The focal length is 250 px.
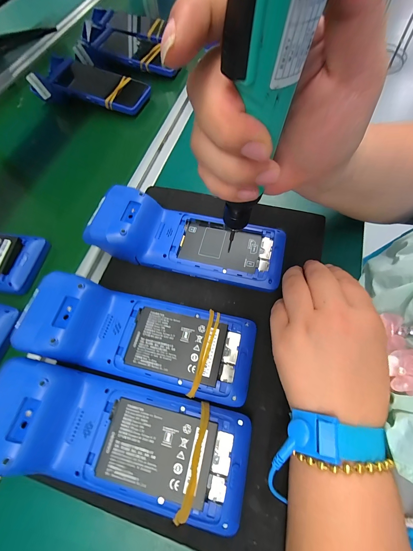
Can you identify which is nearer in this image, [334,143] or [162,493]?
[334,143]

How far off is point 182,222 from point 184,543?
295mm

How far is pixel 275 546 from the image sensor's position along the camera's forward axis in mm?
187

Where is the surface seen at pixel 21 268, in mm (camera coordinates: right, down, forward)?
(-231, -9, 310)

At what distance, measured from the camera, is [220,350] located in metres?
0.235

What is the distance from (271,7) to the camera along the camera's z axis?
84 millimetres

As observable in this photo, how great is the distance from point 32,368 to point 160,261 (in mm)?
154

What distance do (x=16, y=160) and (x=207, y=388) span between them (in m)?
0.756

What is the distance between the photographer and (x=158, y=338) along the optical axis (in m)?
0.242

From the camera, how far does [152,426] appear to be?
21.0 centimetres

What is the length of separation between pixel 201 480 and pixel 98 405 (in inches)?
4.13

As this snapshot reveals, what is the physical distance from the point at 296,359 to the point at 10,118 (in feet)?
2.693

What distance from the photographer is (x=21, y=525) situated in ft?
0.726

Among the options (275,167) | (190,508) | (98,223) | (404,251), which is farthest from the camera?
(98,223)

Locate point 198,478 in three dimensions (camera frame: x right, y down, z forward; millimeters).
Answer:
(-6, 158, 193)

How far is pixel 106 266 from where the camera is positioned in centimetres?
31.2

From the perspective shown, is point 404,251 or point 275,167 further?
point 404,251

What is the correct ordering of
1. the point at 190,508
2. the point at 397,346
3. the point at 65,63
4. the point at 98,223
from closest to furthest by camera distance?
the point at 190,508 < the point at 397,346 < the point at 98,223 < the point at 65,63

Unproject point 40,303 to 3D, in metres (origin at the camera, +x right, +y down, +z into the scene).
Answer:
(-0.156, 0.027, 0.233)

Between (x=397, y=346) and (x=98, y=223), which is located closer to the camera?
(x=397, y=346)

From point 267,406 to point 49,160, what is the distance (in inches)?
31.17

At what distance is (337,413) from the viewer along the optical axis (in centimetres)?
17.0

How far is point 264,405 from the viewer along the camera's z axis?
23.0 centimetres
